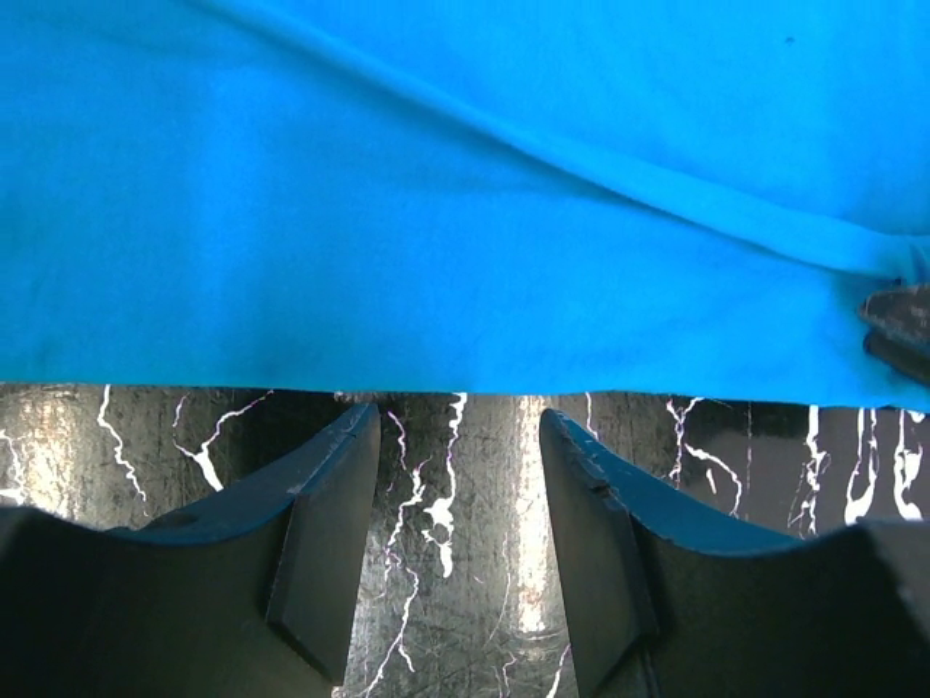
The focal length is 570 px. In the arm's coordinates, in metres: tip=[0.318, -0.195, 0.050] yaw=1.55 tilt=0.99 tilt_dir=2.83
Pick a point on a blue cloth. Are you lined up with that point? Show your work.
Blue cloth: pixel (324, 195)
Where the gripper would land if lowered vertically: (411, 419)
Offset right in the picture ≈ -0.031 m
Offset up in the picture ≈ 0.067 m
Picture right, in the arm's axes = (cos(yaw), sin(yaw)) = (cos(1.55), sin(1.55)) = (0.021, 1.000)
Picture up, in the arm's axes = (-sin(yaw), cos(yaw)) = (-1.000, 0.021)
Move = offset right × picture right + offset up × picture up = -0.031 × (0.021, 1.000) + 0.067 × (-1.000, 0.021) = (-0.068, -0.030) m
Goal = tip + move = (0.318, -0.195) + (-0.068, -0.030) = (0.250, -0.225) m
Distance to move = √((-0.068)² + (-0.030)²) = 0.074 m
Lined up (within 0.02 m)? 0.074 ≥ 0.02, so no
